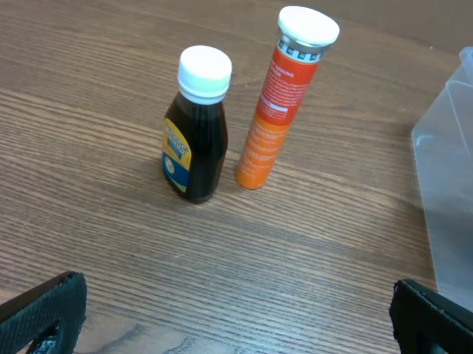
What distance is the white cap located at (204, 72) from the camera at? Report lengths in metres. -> 0.17m.
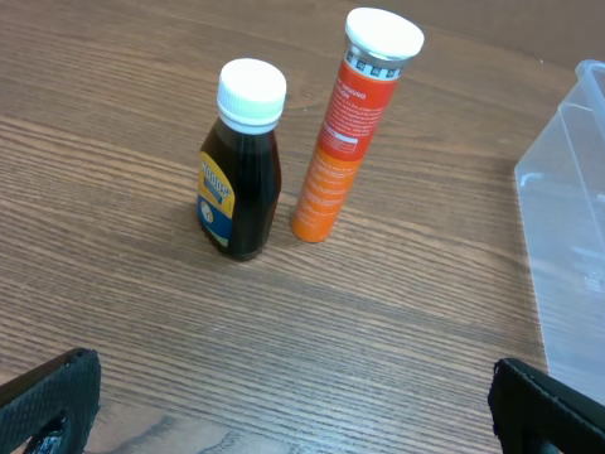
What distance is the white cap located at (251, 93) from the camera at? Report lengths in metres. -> 0.17m.
